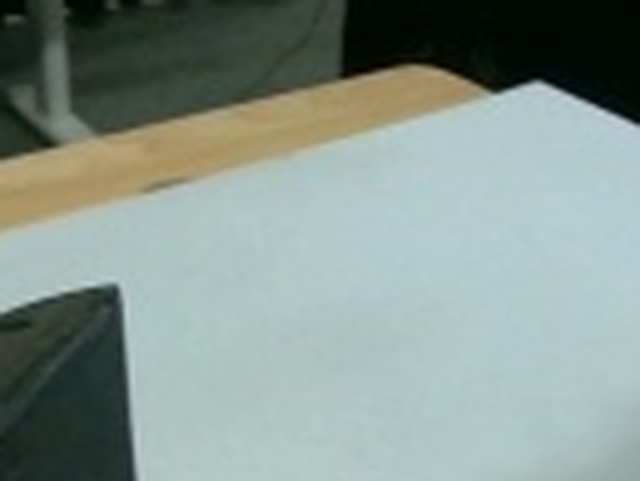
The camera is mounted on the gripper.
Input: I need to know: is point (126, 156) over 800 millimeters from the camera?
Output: No
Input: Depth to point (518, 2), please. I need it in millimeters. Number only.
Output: 1373
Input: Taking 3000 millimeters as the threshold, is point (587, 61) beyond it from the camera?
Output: No
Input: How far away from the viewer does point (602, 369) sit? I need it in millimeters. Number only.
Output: 411
